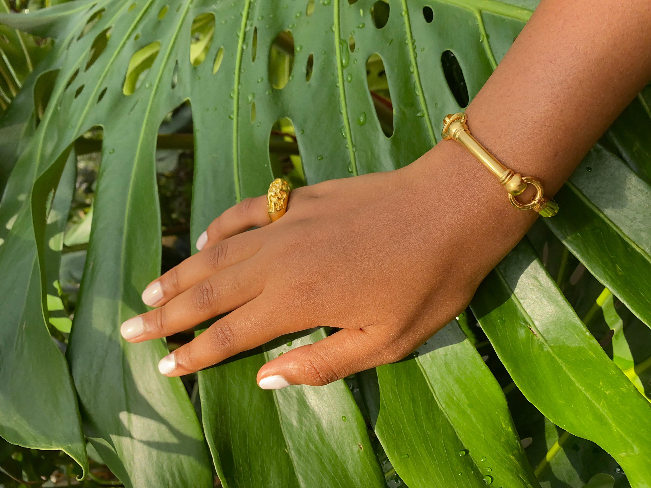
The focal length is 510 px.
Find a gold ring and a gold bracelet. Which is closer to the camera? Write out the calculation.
Gold ring: pixel (277, 198), depth ≈ 24.1 cm
Gold bracelet: pixel (497, 168), depth ≈ 19.2 cm
Compare the depths: 19.2 < 24.1
Closer to the camera: gold bracelet
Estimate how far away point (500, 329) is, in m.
0.216
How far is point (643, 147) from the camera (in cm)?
20.7
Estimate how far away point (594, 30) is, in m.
0.178
